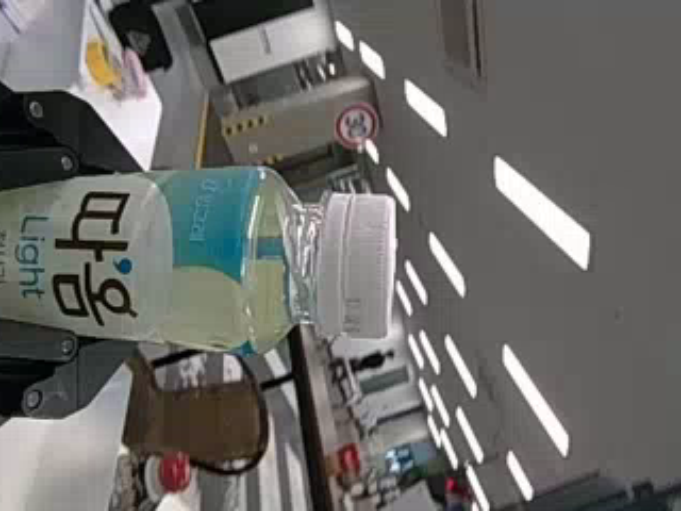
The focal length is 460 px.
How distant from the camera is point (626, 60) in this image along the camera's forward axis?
2.260m

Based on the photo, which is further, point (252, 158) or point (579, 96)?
point (252, 158)

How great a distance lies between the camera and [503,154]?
3907 mm

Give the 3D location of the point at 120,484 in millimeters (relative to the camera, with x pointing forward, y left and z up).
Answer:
(439, 212, -221)

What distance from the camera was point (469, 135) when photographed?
14.677 ft

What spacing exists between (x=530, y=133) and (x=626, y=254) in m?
1.115

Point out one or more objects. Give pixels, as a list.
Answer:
- bottle (201, 267)

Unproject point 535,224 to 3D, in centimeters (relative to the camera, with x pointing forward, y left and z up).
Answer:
(380.3, -160.3, 25.5)

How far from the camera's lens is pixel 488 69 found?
11.947ft

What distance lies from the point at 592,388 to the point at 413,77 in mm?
3914

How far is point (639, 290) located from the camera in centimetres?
277.9

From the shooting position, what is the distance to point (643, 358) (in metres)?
2.956

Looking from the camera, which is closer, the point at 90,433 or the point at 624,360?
the point at 90,433

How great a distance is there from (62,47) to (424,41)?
4705 mm

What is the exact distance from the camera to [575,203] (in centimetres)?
311.8

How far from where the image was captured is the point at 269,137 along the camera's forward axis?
26.284ft

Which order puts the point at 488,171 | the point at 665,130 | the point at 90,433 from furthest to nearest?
1. the point at 488,171
2. the point at 665,130
3. the point at 90,433

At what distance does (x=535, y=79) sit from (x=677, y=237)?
1.367 metres
